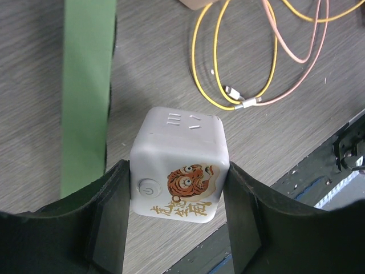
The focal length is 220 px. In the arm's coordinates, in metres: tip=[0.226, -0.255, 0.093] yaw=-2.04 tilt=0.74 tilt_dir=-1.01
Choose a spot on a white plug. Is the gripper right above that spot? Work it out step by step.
White plug: at (180, 148)
Where the gripper would land: (177, 165)
Error right in the picture ≈ -0.009 m
Error up in the picture ≈ 0.019 m
Picture right, in the arm's axes = (cos(yaw), sin(yaw)) = (cos(-2.04), sin(-2.04)) = (-0.452, -0.892)
Picture up, in the arm's axes = (-sin(yaw), cos(yaw)) = (0.892, -0.452)
Move = error right × picture right + error up × picture up = -0.009 × (-0.452, -0.892) + 0.019 × (0.892, -0.452) = (0.021, -0.001) m
Target = tip + move = (0.226, -0.255) + (0.021, -0.001) = (0.247, -0.256) m
Length of the move = √(0.021² + (-0.001)²) = 0.021 m
Lined up (within 0.02 m)? 0.021 ≥ 0.02, so no
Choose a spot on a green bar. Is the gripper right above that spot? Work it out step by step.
Green bar: at (85, 85)
Where the gripper would land: (177, 165)
Error right in the picture ≈ -0.049 m
Error up in the picture ≈ 0.051 m
Picture right, in the arm's axes = (cos(yaw), sin(yaw)) = (cos(-2.04), sin(-2.04)) = (-0.452, -0.892)
Picture up, in the arm's axes = (-sin(yaw), cos(yaw)) = (0.892, -0.452)
Move = error right × picture right + error up × picture up = -0.049 × (-0.452, -0.892) + 0.051 × (0.892, -0.452) = (0.068, 0.021) m
Target = tip + move = (0.226, -0.255) + (0.068, 0.021) = (0.294, -0.234) m
Length of the move = √(0.068² + 0.021²) = 0.071 m
Lined up (within 0.02 m)? 0.071 ≥ 0.02, so no
